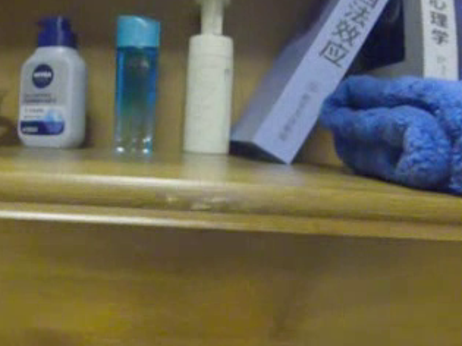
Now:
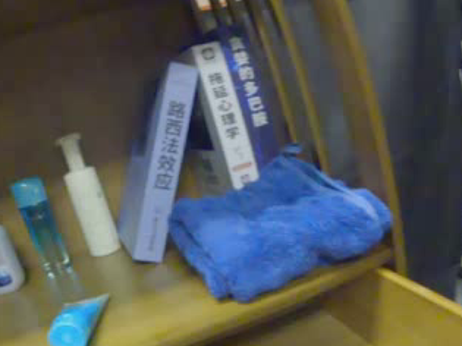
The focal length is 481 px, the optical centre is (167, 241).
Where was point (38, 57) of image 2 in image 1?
out of view
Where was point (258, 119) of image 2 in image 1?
out of view
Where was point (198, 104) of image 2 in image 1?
out of view
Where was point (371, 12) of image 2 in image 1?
out of view
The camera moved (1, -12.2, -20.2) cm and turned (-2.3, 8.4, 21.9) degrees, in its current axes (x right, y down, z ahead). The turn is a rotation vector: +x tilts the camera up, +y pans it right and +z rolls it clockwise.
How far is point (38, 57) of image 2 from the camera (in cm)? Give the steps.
Match in image 1: out of view, so can't triangulate
Depth by eye ≈ 59.9 cm
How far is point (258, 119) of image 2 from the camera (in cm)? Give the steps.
Match in image 1: out of view, so can't triangulate
Depth by eye ≈ 52.0 cm
